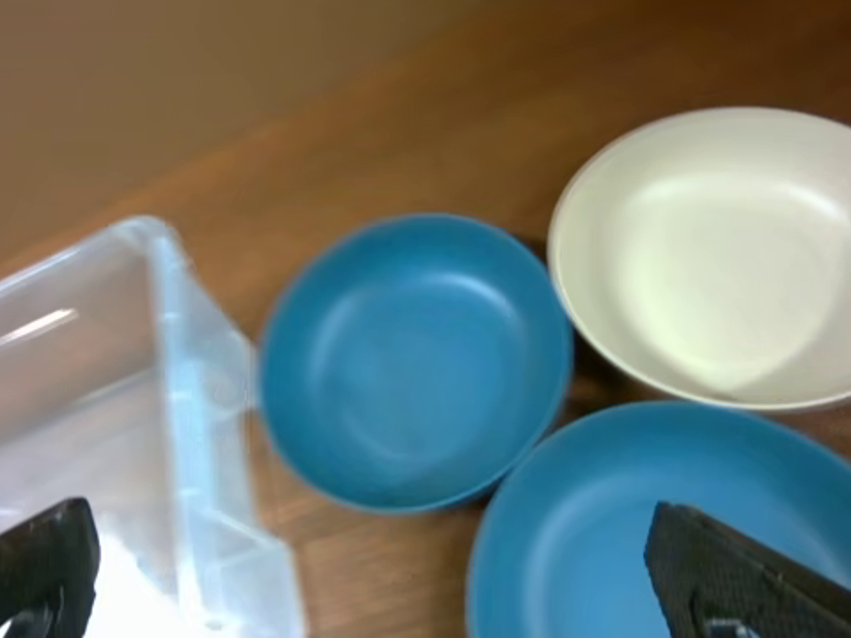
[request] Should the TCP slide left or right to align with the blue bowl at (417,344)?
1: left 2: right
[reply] 2
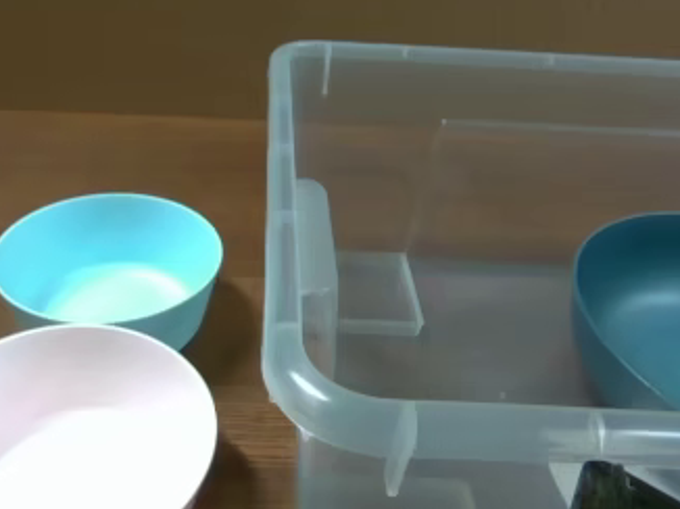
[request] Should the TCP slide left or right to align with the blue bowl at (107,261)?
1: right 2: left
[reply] 2
